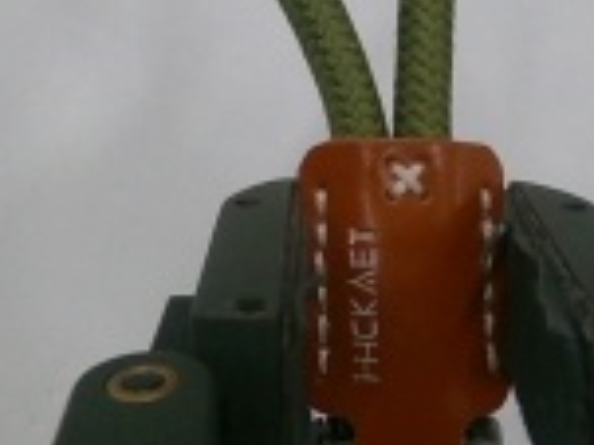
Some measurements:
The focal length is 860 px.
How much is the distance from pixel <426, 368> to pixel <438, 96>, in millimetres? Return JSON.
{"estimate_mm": 35}

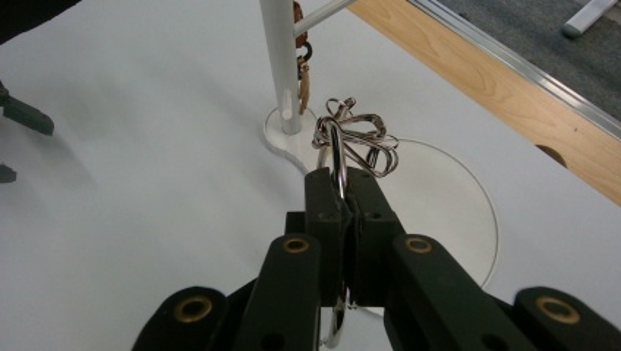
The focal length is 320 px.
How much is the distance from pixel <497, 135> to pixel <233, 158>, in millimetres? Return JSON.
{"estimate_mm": 279}

